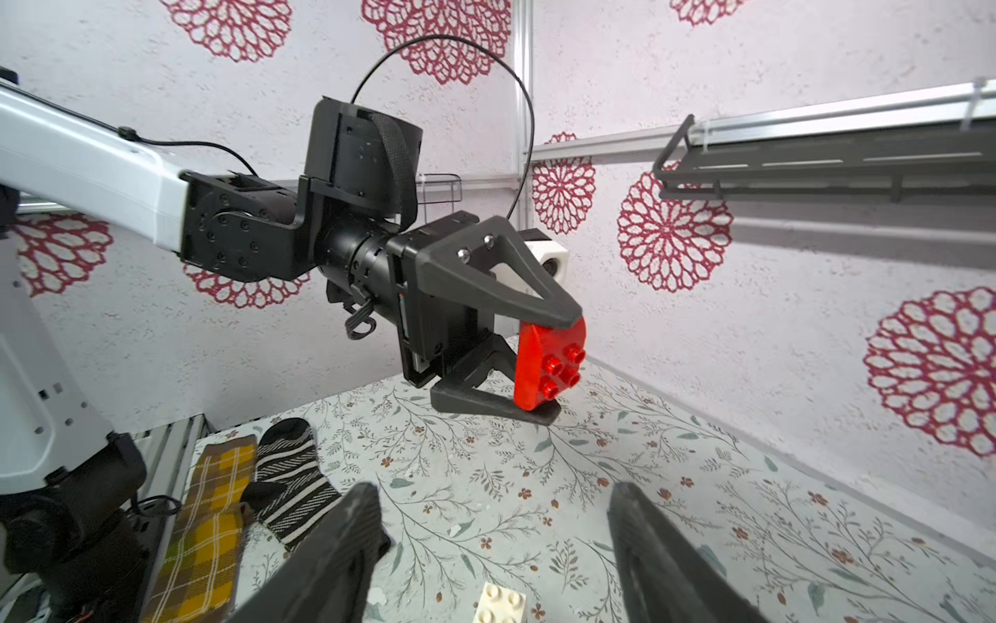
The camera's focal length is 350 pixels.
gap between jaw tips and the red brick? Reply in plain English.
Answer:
Straight-line range from the fingertips to the red brick: 9.3 cm.
